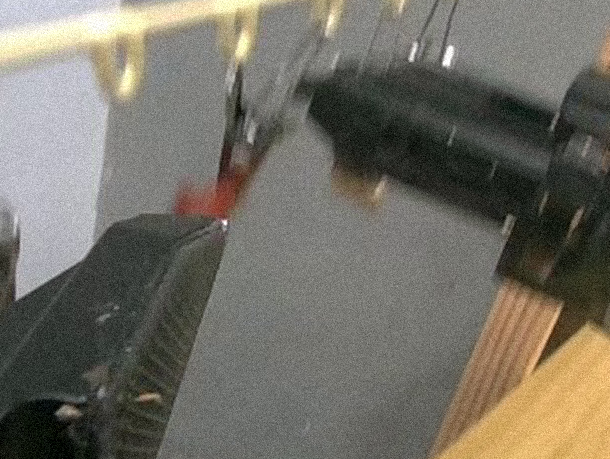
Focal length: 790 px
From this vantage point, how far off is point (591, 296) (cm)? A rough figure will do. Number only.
19
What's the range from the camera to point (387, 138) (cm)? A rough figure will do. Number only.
19
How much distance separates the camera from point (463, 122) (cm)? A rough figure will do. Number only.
18
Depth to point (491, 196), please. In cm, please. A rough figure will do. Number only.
18
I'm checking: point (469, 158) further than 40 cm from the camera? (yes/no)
no
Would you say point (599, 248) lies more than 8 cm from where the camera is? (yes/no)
yes
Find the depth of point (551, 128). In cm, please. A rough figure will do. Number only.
18
